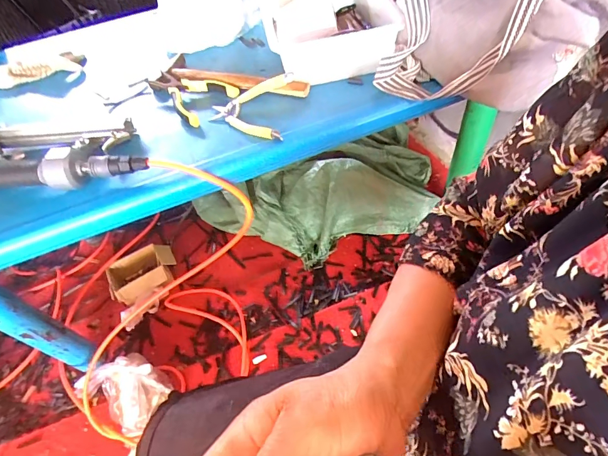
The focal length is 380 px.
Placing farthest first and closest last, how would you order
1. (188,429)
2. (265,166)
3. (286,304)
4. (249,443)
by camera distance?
(286,304)
(265,166)
(188,429)
(249,443)

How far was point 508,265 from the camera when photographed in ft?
0.734

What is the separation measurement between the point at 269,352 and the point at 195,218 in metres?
0.484

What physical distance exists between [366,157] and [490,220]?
740 millimetres

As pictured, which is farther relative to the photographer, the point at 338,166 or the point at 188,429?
the point at 338,166

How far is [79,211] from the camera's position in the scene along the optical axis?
50.6cm

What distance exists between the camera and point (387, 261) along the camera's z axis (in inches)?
39.38

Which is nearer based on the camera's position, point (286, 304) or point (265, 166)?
point (265, 166)

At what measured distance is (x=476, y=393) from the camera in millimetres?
203

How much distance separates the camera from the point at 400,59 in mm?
544

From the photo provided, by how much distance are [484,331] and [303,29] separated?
0.769 metres

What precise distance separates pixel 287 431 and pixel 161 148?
0.486 metres

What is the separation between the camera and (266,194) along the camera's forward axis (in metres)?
1.039

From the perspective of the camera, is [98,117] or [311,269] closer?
[98,117]

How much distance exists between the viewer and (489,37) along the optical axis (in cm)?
47.9

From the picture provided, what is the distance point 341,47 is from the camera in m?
0.566

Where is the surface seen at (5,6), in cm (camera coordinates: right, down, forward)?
(-144.7, -107.4, 184.2)

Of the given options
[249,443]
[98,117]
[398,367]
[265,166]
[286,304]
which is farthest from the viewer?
[286,304]

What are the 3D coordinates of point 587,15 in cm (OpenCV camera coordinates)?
(34.8, -26.1, 46.7)

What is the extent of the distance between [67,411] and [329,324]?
62.2cm

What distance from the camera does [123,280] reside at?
102.3cm

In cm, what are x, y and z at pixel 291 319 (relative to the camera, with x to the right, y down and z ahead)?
(-3.1, 22.0, 91.9)

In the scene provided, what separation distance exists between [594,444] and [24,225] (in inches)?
23.95
